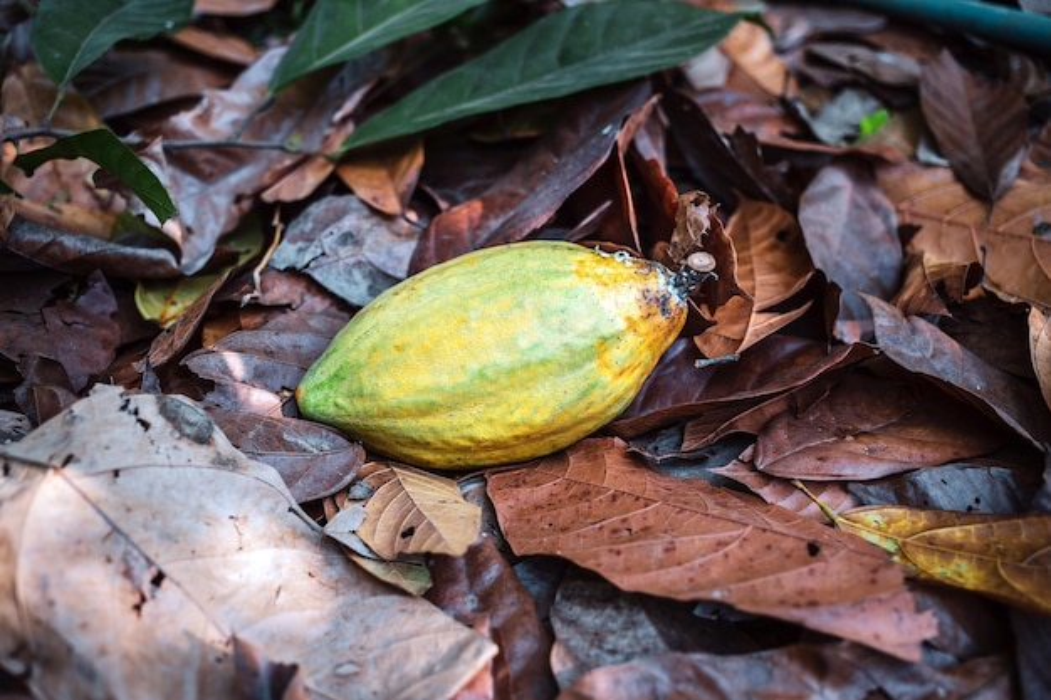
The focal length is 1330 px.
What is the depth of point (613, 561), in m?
0.506
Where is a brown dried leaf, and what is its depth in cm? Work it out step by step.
Pixel: (702, 544)
Edge pixels: (487, 477), (934, 625)
Size in the image = sqrt((934 - 487)**2 + (625 - 477)**2) = 471 px
Actual size ~ 18.0 cm
Depth = focal length * actual size / size in the image = 1330 * 18.0 / 471 = 50.8 cm
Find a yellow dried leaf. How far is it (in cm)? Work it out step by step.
Pixel: (966, 549)
Edge pixels: (836, 516), (1050, 571)
Size in the image = sqrt((1050 - 836)**2 + (571 - 516)**2) = 221 px
Actual size ~ 8.6 cm
Depth = focal length * actual size / size in the image = 1330 * 8.6 / 221 = 51.8 cm
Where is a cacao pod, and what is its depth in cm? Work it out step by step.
Pixel: (497, 353)
Edge pixels: (299, 407), (685, 302)
Size in the image = sqrt((685 - 299)**2 + (407 - 302)**2) = 400 px
Actual size ~ 16.7 cm
Depth = focal length * actual size / size in the image = 1330 * 16.7 / 400 = 55.5 cm
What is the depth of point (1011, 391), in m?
0.583
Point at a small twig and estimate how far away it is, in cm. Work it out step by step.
Pixel: (239, 145)
Edge pixels: (163, 143), (323, 153)
Size in the image = sqrt((323 - 163)**2 + (153 - 143)**2) = 160 px
Actual size ~ 8.3 cm
Depth = focal length * actual size / size in the image = 1330 * 8.3 / 160 = 69.0 cm
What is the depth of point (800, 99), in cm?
79.5
